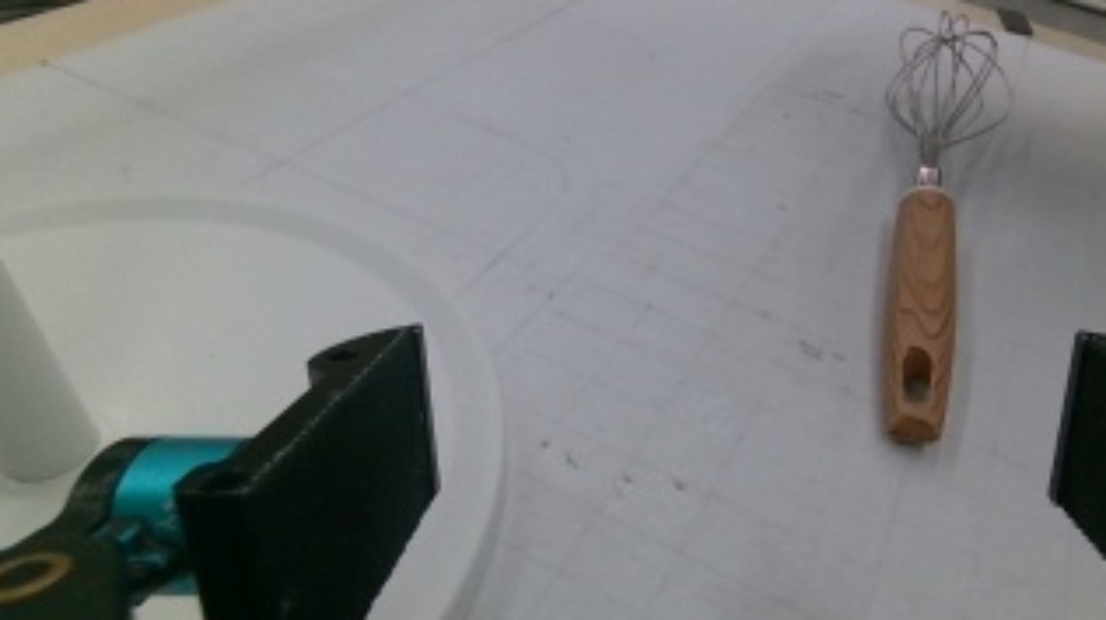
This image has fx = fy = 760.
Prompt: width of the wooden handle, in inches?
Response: Around 0.8 inches across.

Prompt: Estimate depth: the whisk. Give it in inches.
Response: It's 16.4 inches away.

